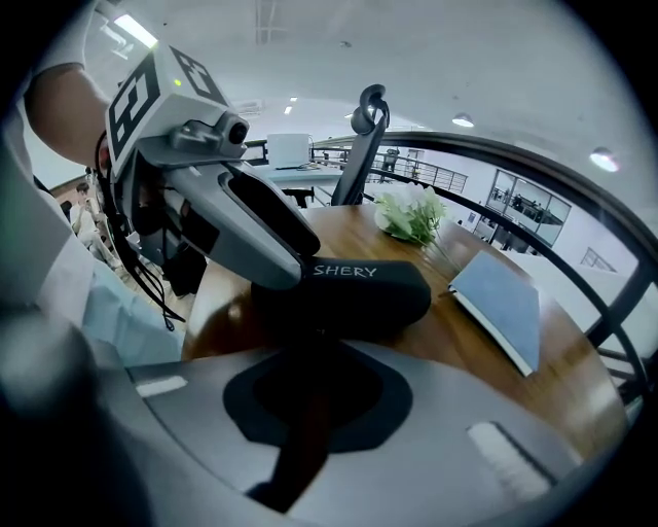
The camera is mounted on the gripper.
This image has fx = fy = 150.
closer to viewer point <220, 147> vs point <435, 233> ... point <220, 147>
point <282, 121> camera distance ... 128.2 inches
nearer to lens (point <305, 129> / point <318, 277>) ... point <318, 277>
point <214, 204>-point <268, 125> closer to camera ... point <214, 204>
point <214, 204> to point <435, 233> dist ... 13.3 inches
